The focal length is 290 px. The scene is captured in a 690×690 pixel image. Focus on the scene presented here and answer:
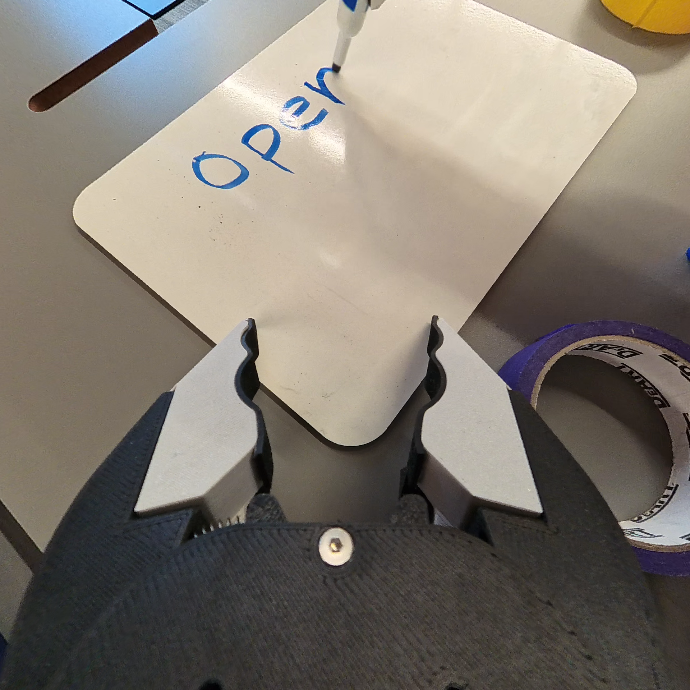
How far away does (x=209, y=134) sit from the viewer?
0.192 metres

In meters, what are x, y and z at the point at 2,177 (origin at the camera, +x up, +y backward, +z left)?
(0.107, -0.186, 0.219)

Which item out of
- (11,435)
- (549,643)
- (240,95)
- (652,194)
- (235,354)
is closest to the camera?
(549,643)

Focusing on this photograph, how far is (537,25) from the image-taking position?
0.220m

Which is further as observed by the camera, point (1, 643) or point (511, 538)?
point (1, 643)

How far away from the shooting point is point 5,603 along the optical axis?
0.510 feet

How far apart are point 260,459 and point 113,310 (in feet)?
0.477

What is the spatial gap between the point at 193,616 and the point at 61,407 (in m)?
0.157

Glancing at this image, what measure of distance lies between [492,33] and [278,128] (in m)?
0.179

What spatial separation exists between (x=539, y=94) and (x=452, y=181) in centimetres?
9.9

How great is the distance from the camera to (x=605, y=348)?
0.137 metres

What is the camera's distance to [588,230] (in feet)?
0.556

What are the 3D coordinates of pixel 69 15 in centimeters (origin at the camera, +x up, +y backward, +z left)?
(26.3, -23.1, 22.0)

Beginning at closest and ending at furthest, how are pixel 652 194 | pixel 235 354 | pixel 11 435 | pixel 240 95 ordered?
pixel 235 354
pixel 11 435
pixel 652 194
pixel 240 95

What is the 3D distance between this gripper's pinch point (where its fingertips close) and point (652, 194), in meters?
0.204

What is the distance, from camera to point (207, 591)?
0.148 ft

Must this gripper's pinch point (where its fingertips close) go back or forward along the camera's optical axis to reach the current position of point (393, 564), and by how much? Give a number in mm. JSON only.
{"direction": "back", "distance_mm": 105}

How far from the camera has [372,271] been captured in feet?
0.532

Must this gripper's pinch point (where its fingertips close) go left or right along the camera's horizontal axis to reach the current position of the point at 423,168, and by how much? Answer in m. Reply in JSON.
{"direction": "right", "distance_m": 0.050}

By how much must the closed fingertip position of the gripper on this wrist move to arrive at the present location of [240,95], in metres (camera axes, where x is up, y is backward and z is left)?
(0.160, -0.049, 0.072)

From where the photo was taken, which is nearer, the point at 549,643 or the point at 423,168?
the point at 549,643

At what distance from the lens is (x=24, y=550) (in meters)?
0.161

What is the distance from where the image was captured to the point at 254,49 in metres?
0.217

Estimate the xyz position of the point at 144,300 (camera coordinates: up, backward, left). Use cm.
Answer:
(2.4, -16.1, 11.1)

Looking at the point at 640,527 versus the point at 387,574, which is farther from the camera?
the point at 640,527

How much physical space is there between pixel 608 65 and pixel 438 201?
0.173 meters

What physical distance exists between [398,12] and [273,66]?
0.110 metres
